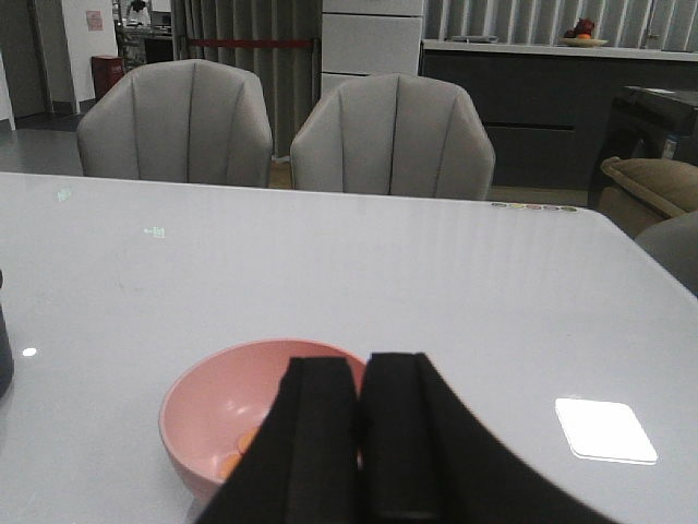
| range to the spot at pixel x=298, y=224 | 78 cm |
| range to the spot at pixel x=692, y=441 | 39 cm |
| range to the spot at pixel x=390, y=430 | 9 cm |
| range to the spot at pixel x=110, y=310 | 53 cm |
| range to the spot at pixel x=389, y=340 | 50 cm |
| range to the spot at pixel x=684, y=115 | 158 cm |
